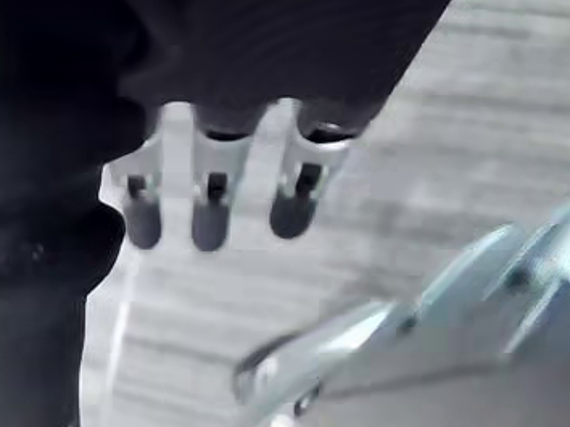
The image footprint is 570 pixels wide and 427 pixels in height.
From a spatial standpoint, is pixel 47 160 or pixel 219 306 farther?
pixel 219 306

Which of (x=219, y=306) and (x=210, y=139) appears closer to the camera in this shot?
(x=210, y=139)

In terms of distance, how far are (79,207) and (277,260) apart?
0.552 m

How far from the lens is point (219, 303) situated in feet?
1.977

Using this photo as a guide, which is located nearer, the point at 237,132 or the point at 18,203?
the point at 18,203

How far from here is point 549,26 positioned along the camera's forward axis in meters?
0.634

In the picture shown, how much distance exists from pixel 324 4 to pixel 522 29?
634 millimetres

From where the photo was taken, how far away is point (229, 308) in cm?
60.0

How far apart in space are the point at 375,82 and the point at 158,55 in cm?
4.7

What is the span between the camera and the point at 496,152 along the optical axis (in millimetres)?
610

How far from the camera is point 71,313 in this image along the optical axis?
0.198ft

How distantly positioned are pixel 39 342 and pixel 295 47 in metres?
0.061

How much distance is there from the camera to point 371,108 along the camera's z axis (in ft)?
0.376

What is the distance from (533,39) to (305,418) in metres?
0.615

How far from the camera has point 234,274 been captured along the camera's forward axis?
60.8 cm

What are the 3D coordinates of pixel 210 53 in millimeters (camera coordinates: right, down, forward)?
(-12, -25, 80)

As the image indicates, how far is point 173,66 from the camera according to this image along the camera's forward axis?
79mm

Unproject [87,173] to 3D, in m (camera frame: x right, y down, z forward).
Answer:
(-0.024, -0.005, 0.057)

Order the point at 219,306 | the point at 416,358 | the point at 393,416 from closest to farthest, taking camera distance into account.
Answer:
the point at 393,416 < the point at 416,358 < the point at 219,306

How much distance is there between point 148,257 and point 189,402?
19.7 centimetres

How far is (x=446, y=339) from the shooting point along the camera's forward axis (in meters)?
0.151

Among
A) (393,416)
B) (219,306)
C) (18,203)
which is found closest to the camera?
(18,203)

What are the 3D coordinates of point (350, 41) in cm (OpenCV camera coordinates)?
(1.0, -2.8, 9.0)
